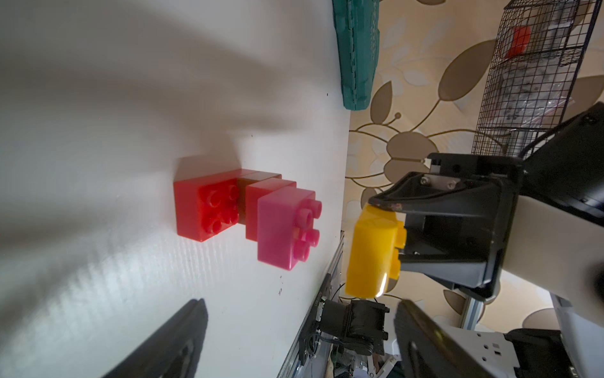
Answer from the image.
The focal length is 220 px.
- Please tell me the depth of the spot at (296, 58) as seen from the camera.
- approximately 24.7 centimetres
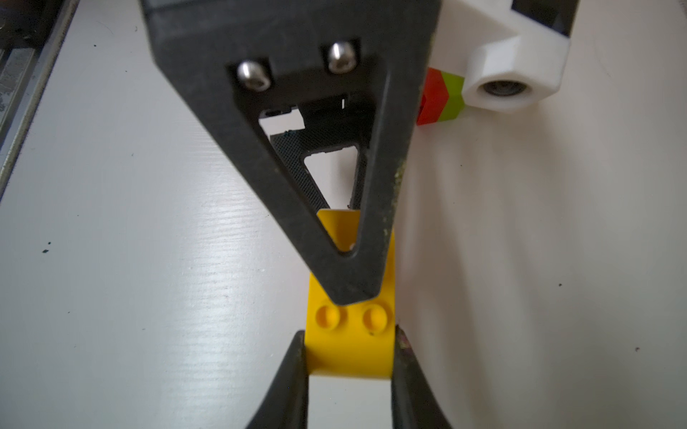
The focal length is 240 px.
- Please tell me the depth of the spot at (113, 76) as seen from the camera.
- approximately 23.0 centimetres
